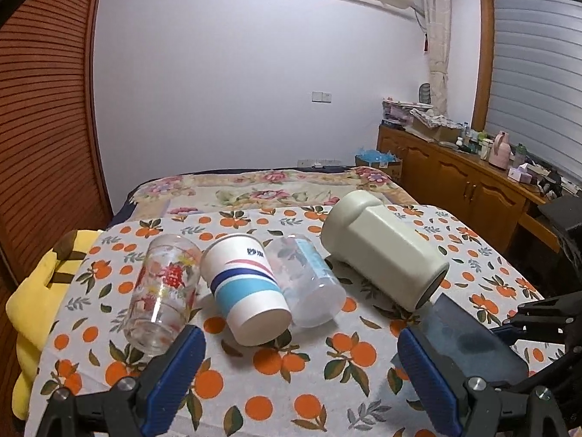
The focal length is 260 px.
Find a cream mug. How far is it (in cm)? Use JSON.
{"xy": [385, 254], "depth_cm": 25.5}
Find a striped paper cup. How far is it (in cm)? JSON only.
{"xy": [247, 289], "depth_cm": 20.6}
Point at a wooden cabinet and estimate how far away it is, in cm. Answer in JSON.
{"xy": [455, 177], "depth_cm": 146.7}
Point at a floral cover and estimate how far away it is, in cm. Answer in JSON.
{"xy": [262, 190], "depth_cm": 120.7}
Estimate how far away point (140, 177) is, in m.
1.870
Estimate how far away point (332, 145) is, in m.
2.213
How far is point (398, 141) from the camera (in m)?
1.968
